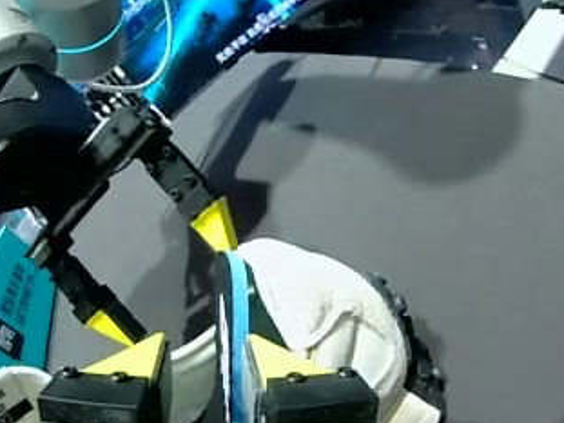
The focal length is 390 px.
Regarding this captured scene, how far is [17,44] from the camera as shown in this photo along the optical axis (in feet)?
0.61

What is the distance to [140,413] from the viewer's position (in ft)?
0.22

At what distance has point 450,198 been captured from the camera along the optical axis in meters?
0.26

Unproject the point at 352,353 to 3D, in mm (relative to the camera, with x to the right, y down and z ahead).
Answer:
(30, 57, 147)

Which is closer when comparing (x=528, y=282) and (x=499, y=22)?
(x=528, y=282)

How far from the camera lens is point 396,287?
239 mm

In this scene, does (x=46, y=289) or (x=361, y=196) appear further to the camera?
(x=46, y=289)

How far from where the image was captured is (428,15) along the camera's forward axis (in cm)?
212.6

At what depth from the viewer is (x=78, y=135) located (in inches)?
7.53

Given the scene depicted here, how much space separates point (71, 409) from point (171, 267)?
364 mm

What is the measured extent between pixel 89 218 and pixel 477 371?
0.79 meters

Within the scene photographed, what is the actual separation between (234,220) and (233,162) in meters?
0.13

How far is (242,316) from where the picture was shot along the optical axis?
0.12 meters

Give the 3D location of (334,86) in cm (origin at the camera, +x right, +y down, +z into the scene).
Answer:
(7.2, -16.2, 48.3)

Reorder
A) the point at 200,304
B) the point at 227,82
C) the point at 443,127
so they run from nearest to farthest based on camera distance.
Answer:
the point at 443,127, the point at 200,304, the point at 227,82

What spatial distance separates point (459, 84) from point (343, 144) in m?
0.14

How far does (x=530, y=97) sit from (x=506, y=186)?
0.321 feet

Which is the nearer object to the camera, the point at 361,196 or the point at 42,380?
the point at 42,380

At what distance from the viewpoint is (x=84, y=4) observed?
0.26 metres

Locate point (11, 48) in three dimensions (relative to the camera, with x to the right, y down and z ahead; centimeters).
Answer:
(-16.8, -10.5, 18.3)

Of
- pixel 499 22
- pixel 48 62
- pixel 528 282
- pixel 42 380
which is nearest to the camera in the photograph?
pixel 42 380

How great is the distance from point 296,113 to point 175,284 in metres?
0.27

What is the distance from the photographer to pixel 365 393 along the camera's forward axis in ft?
0.26
